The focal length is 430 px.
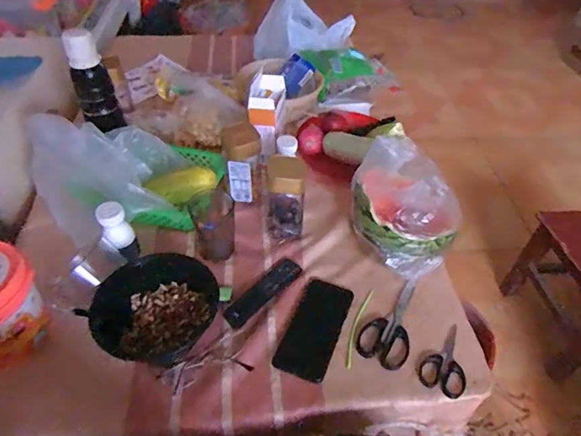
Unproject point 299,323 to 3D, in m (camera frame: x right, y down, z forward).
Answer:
(0.014, 0.162, 0.664)

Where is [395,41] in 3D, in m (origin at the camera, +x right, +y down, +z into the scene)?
(0.571, -0.957, 2.308)

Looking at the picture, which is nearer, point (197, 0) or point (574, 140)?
point (574, 140)

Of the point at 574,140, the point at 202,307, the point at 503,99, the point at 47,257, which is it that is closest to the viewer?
the point at 202,307

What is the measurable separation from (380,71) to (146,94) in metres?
0.607

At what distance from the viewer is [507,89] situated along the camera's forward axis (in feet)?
6.608

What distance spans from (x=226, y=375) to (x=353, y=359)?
180 millimetres

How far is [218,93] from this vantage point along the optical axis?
998 mm

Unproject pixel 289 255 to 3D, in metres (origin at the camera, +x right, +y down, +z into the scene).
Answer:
(-0.001, 0.064, 0.748)

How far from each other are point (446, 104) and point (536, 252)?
3.273ft

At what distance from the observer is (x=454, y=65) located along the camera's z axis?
85.57 inches

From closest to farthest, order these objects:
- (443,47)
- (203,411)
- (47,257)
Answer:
1. (203,411)
2. (47,257)
3. (443,47)

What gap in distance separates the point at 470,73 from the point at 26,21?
1.879m

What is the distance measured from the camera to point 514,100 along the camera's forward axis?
1948 millimetres

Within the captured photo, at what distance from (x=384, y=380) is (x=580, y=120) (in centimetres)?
180.7

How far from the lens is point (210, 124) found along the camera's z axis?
973 mm

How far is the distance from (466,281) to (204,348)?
0.936m

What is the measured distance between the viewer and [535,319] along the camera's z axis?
3.607 feet

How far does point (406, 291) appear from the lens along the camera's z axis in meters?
0.704

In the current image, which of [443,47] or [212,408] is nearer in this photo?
[212,408]

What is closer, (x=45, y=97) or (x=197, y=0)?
(x=45, y=97)

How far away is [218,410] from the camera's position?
57.2 cm

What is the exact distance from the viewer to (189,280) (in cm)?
63.4
